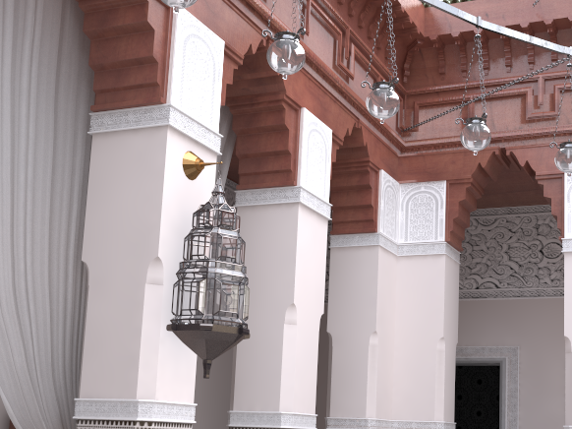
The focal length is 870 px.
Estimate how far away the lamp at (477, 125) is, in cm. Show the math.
Edge pixels: (476, 27), (486, 146)
Physical size ≈ 30.7 cm
Apparent size = √((486 − 476)² + (146 − 27)²) = 119 px
Depth = focal length × physical size / apparent size = 870 × 30.7 / 119 = 224.4 cm
